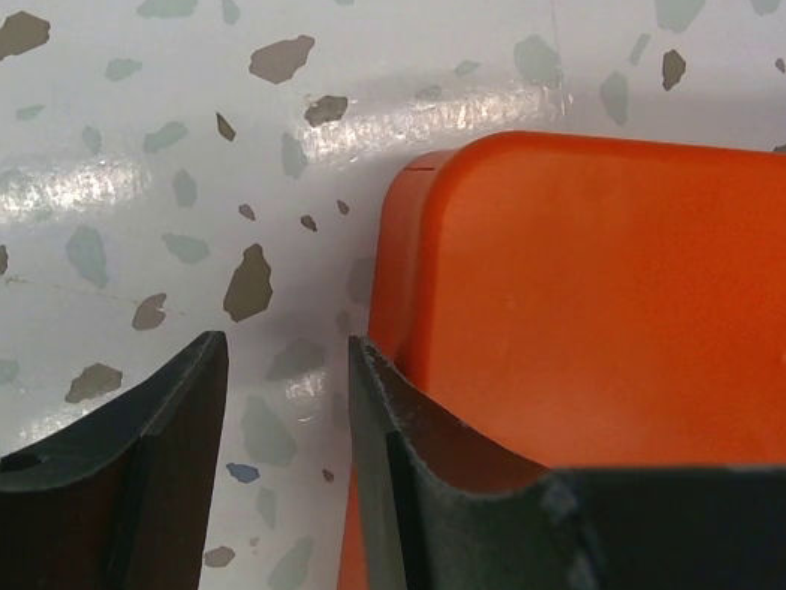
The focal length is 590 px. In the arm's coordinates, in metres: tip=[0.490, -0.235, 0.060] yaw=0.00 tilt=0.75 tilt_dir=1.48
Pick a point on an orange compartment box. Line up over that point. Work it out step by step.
Orange compartment box: at (641, 253)
Where the gripper would land: (281, 315)
Gap right in the picture ≈ 0.082 m
Gap up in the picture ≈ 0.025 m
Picture right, in the arm's axes = (cos(yaw), sin(yaw)) = (cos(0.00), sin(0.00)) = (1.000, 0.000)
Picture up, in the arm's axes = (-sin(yaw), cos(yaw)) = (0.000, 1.000)
Move = gap right × picture right + gap up × picture up = 0.082 × (1.000, 0.000) + 0.025 × (0.000, 1.000) = (0.082, 0.025) m
Target = tip + move = (0.490, -0.235) + (0.082, 0.025) = (0.572, -0.210) m
Length of the move = √(0.082² + 0.025²) = 0.086 m
Already lined up (within 0.02 m)? 0.086 ≥ 0.02, so no
